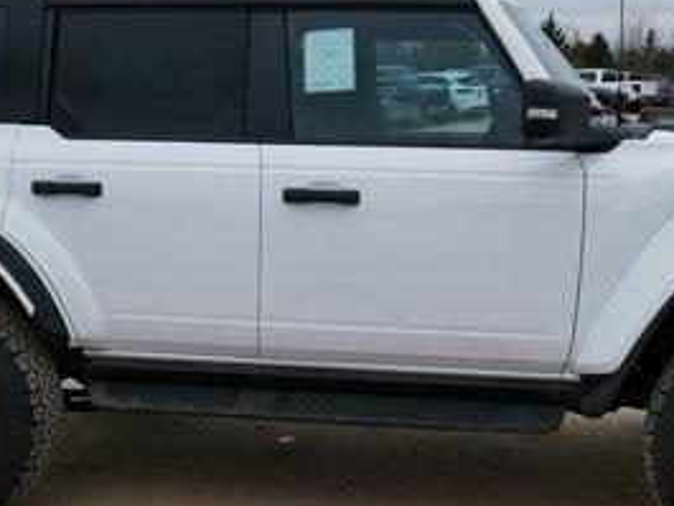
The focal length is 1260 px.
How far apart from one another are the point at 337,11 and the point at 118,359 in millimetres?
1507

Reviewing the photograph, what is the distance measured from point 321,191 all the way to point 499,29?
32.9 inches

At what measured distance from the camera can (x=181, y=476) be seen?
17.7 ft

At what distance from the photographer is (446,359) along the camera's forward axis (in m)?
4.36

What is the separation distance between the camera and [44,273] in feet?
15.1

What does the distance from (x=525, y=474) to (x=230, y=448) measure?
53.6 inches

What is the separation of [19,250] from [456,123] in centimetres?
164

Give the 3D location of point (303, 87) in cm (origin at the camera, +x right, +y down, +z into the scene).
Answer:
(-12, -59, 450)

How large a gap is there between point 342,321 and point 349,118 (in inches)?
28.3

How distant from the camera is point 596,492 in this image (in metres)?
5.15

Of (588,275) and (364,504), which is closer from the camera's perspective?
(588,275)

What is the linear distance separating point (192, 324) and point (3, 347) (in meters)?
0.68

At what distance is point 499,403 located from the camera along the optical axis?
4.38 meters

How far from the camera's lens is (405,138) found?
437 cm

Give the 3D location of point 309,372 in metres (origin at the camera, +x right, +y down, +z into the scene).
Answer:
(-0.10, 0.43, 4.53)

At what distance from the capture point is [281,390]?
15.1 ft

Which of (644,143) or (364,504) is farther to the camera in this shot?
(364,504)

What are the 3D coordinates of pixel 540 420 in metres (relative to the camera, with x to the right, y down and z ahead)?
(0.70, 0.58, 4.28)

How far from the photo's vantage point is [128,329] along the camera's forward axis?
181 inches

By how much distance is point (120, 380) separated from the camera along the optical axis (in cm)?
476
